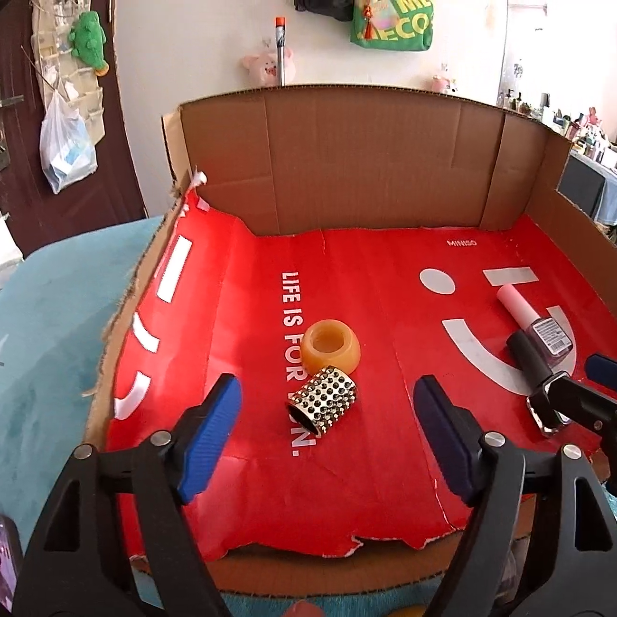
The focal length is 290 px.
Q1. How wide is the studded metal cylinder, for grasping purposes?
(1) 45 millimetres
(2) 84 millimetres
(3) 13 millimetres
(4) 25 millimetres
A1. 4

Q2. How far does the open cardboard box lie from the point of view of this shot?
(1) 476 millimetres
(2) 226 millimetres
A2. 2

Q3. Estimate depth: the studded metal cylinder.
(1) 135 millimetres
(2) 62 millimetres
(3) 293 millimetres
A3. 1

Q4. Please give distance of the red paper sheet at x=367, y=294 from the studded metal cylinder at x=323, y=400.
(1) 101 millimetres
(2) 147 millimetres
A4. 1

